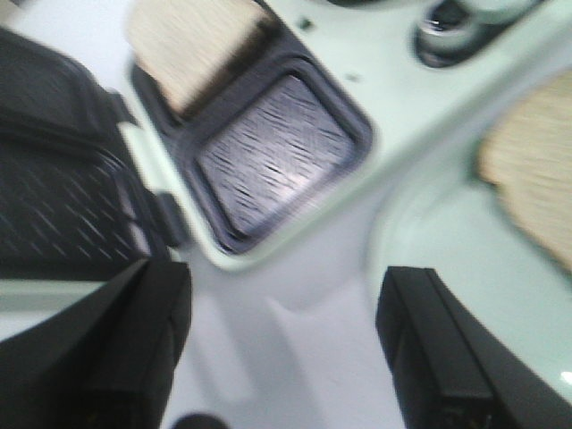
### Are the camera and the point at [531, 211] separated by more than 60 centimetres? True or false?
false

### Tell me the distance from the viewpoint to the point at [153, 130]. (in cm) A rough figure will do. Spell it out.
thirty-seven centimetres

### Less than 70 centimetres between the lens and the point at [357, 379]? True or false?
true

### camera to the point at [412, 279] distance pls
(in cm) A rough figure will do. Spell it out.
ten centimetres

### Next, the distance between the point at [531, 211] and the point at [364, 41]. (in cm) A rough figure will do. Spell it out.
sixteen centimetres

